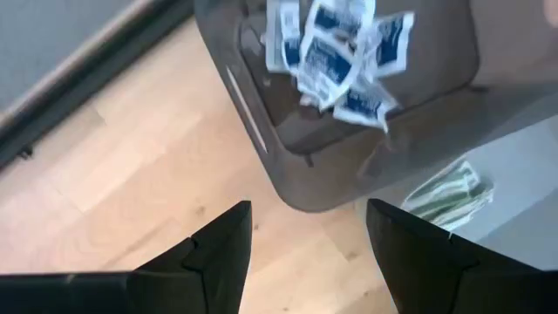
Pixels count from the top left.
What is the projected distance from the fingertips to the grey tray at (523,174) along the approach direction? Answer in meters. Answer in a sentence.
Answer:
Along where the gripper points, the separation between its tips and the grey tray at (523,174) is 0.142 metres.
